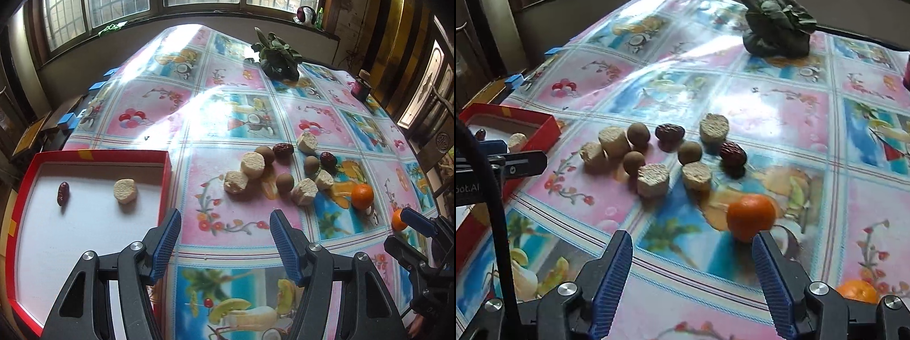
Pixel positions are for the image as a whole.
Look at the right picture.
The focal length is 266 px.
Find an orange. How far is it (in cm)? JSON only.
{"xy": [751, 216], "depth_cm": 16.9}
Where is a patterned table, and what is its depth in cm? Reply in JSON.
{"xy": [902, 209], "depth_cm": 17.9}
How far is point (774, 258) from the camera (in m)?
0.09
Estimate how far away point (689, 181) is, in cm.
21.6
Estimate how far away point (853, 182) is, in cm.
20.8
